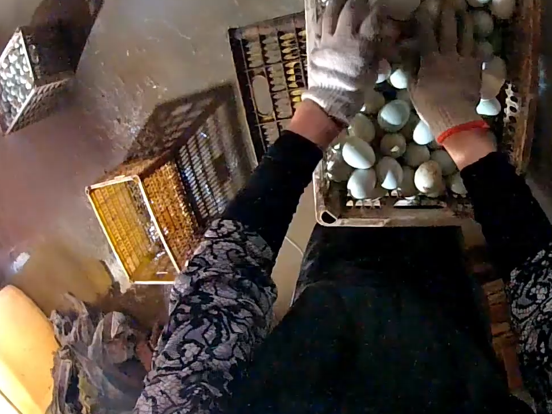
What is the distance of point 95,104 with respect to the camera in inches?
51.92

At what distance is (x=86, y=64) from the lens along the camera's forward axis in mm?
1249

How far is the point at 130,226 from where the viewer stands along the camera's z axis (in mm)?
1434

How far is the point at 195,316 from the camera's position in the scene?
0.899 ft

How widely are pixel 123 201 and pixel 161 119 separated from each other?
0.396m

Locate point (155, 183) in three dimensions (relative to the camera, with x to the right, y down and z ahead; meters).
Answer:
(-0.454, -0.083, 1.248)

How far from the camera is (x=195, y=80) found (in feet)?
3.896

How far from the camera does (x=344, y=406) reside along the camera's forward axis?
1.406 ft

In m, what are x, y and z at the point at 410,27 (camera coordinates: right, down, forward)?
(0.161, -0.235, 0.384)

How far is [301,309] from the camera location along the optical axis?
508 millimetres

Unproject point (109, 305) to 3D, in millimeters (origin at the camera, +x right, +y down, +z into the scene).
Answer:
(-1091, 599, 1982)

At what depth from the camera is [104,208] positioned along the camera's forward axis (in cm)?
131.1

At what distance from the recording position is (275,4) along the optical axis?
0.970 meters
